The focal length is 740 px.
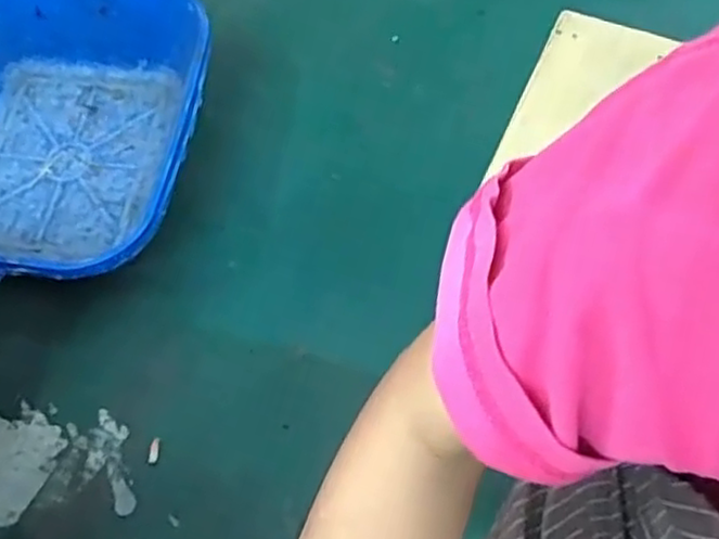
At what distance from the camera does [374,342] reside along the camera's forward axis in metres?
1.197

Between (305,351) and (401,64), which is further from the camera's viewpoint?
(401,64)

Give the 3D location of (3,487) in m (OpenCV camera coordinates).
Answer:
(-0.542, 0.331, 1.144)

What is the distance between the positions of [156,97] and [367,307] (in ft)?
2.050

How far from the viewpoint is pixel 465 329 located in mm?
250

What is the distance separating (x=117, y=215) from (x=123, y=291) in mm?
138

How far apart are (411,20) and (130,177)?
715mm

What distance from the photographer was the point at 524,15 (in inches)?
67.91

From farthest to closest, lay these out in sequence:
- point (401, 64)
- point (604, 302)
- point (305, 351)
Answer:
point (401, 64) → point (305, 351) → point (604, 302)

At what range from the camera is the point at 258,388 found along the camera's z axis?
1206 millimetres

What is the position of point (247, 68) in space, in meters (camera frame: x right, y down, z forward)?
(-0.225, -0.404, 1.480)

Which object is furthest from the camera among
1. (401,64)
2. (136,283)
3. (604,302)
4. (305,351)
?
(401,64)

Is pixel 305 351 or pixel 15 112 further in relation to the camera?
pixel 15 112

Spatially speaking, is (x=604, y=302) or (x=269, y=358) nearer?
(x=604, y=302)

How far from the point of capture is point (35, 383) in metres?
1.241

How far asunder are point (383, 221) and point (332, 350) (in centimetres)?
23.1

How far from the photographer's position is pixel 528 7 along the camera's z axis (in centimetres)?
173.3

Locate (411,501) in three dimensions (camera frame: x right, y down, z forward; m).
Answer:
(0.022, 0.099, 0.321)

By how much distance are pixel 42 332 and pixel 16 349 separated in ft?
0.163

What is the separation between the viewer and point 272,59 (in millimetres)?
1510

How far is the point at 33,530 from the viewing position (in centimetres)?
111.6

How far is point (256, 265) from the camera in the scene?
1297mm

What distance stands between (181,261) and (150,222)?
0.605ft
